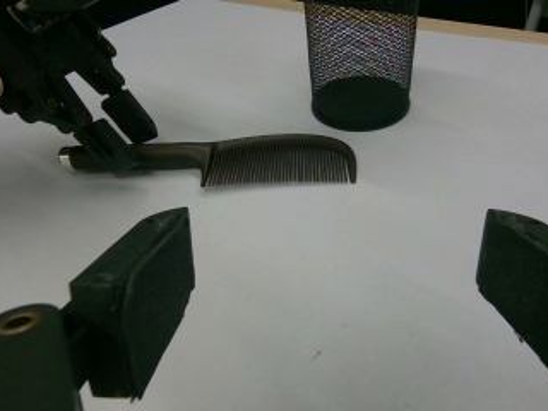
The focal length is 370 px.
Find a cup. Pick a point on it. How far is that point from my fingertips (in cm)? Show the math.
Where the fingertips would meet: at (332, 226), depth ≈ 11.2 cm
Cup: at (360, 29), depth ≈ 23.9 cm
Forward = object depth - fingertip depth = 23.9 - 11.2 = 12.7 cm
Right of the fingertips ≈ 2.8 cm
Down from the fingertips ≈ -11.9 cm
Total distance = √(forward² + right² + down²) = √(12.7² + 2.8² + (-11.9)²) = 17.6 cm
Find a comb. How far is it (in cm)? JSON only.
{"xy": [276, 158], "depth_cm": 27.3}
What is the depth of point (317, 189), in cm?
25.1
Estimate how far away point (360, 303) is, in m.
0.188
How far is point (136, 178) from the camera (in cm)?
27.8
